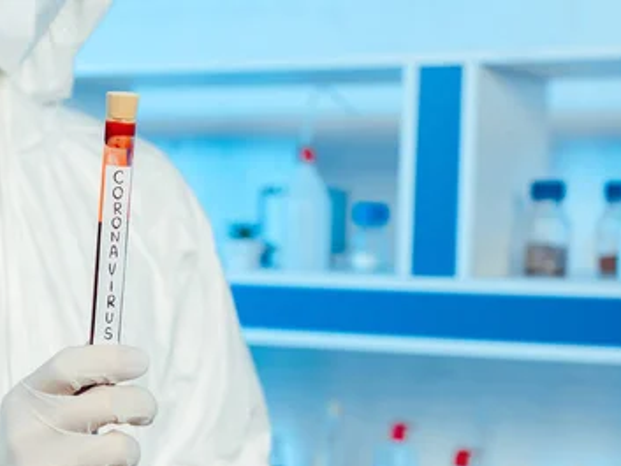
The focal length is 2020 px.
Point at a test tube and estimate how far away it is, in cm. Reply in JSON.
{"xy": [113, 218], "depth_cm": 110.3}
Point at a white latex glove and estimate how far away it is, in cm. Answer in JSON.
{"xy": [62, 451], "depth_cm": 112.0}
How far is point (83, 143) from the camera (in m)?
1.488
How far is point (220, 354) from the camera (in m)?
1.508
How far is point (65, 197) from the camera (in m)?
1.445
